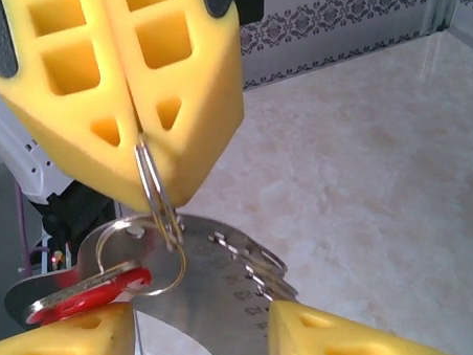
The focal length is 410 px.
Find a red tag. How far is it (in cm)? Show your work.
Location: (139, 276)
Edge pixels: (41, 325), (151, 275)
Size in the image = sqrt((151 - 41)**2 + (325 - 275)**2) = 121 px
Physical size ~ 2.4 cm
Distance from the camera = focal length * physical size / size in the image = 410 * 2.4 / 121 = 8.1 cm
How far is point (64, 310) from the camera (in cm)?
8.0
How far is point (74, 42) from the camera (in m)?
0.080
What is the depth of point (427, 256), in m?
0.512
